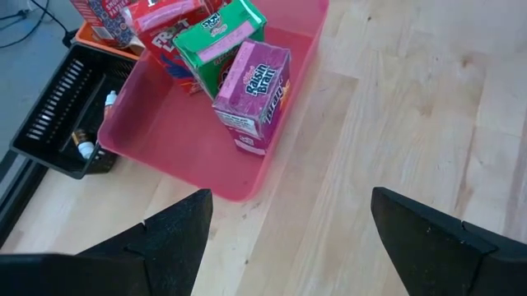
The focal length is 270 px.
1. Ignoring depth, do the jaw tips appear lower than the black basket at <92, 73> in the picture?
Yes.
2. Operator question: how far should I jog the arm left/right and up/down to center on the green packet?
You'd go 61mm left and 64mm up.
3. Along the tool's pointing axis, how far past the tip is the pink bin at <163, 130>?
About 243mm along the axis.
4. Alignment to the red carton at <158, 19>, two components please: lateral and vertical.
109mm left and 86mm up, then it's aligned.
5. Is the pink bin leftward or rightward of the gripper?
Pretty sure it's left.
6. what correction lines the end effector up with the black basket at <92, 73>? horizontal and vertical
Move 254mm left and 31mm up.
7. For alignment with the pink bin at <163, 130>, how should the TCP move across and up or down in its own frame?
Shift 146mm left and 39mm down.
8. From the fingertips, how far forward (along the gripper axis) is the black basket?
Looks like 287mm.
